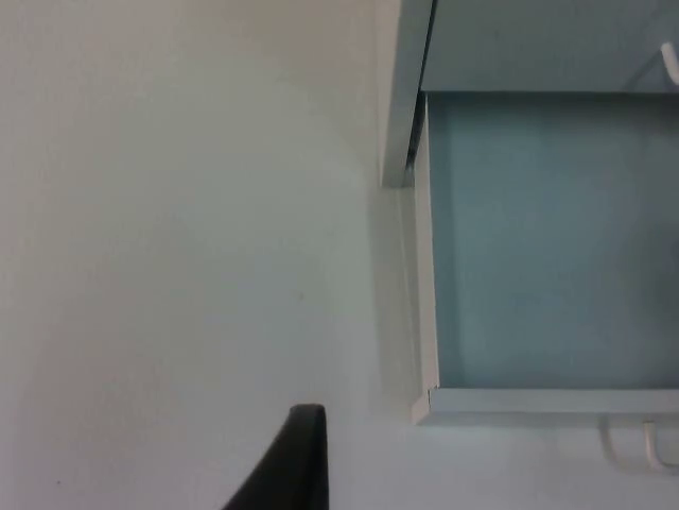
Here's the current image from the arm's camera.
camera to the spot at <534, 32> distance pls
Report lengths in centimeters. 33.4
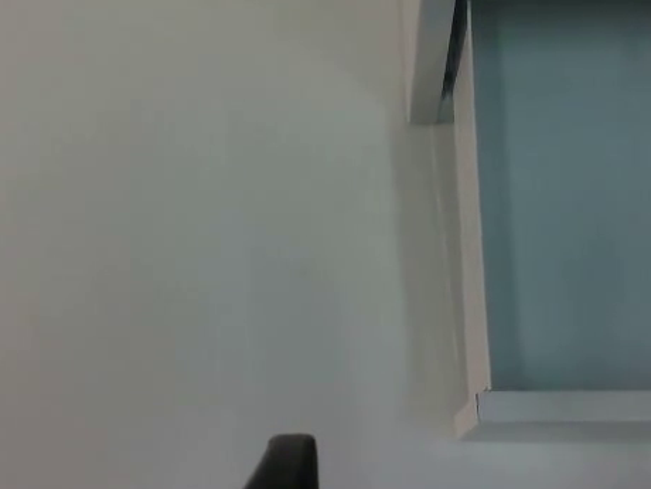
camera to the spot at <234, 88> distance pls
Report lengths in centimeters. 47.9
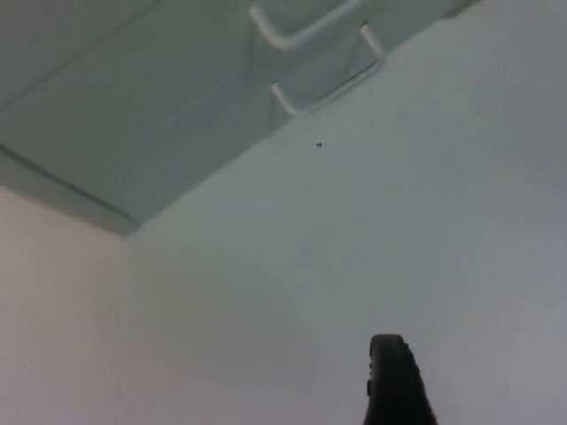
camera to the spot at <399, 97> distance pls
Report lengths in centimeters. 38.3
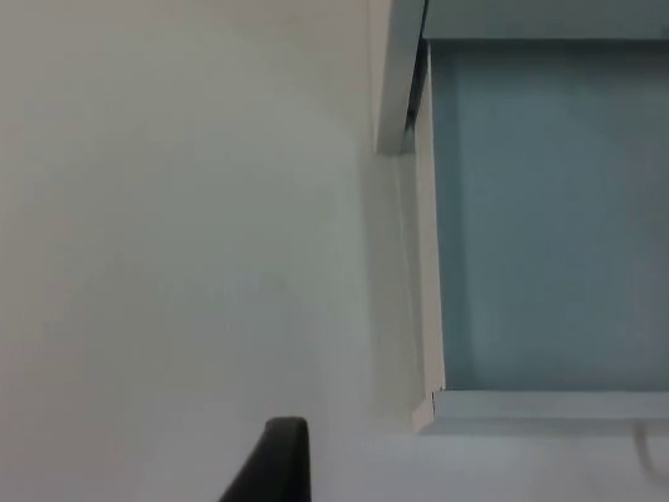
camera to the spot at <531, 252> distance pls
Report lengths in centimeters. 43.2
